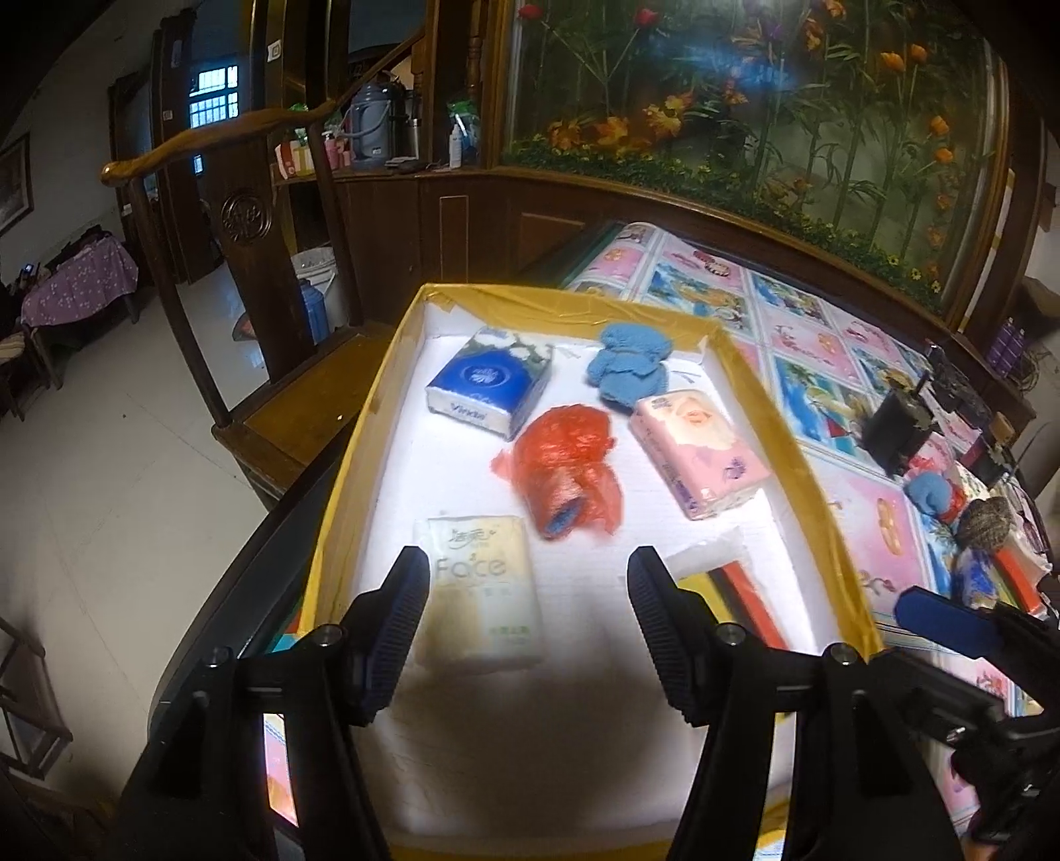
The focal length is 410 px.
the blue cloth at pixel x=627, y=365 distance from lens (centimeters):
24
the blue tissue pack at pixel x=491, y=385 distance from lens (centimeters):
22
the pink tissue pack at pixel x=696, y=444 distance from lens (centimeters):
21
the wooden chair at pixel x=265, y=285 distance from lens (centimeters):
56
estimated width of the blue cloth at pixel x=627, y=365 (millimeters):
50
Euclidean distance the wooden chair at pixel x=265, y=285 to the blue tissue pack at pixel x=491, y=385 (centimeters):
61
